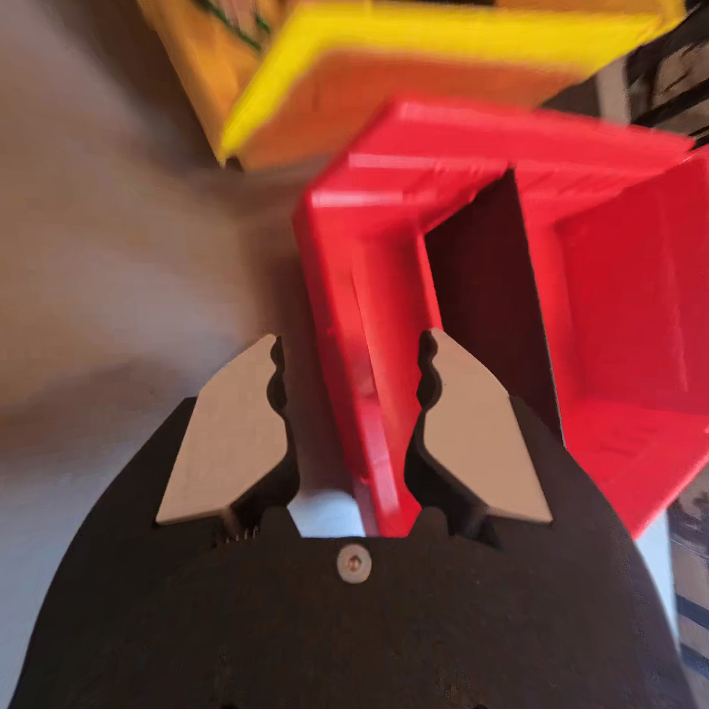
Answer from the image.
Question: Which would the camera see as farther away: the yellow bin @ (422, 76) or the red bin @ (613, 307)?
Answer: The red bin.

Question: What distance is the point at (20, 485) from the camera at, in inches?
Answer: About 5.0 in.

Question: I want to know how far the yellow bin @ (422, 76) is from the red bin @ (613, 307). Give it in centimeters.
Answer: About 26.5 cm.

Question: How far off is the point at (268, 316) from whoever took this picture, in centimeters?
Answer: About 17.5 cm.

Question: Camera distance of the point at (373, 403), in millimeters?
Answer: About 148 mm.

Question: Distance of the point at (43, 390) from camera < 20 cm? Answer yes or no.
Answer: Yes.

